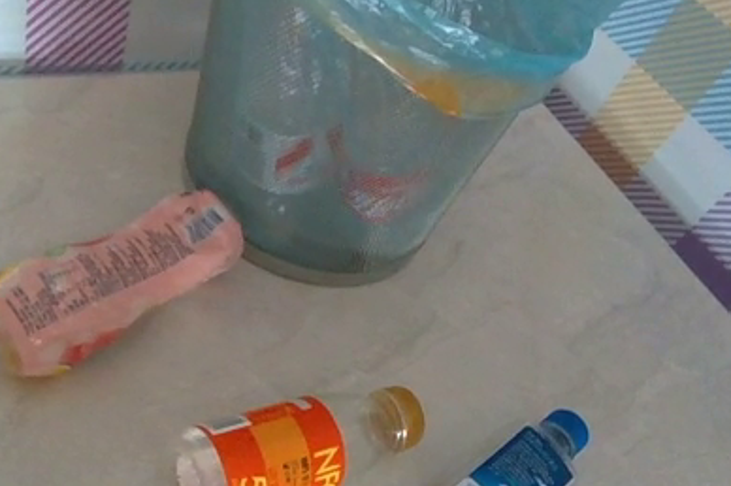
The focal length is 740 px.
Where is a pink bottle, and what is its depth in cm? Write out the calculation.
Location: (91, 306)
Edges: (58, 249), (106, 345)
Size in pixels = sqrt((106 - 58)**2 + (345 - 249)**2) = 107 px
Physical size ~ 6.3 cm
Distance from the camera = focal length * physical size / size in pixels = 740 * 6.3 / 107 = 43.6 cm
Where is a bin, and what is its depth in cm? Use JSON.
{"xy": [326, 159], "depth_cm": 46.2}
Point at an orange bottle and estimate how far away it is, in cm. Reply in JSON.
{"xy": [279, 464], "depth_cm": 39.2}
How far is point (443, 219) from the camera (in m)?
0.659
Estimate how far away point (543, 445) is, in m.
0.453
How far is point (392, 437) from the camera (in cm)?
46.3
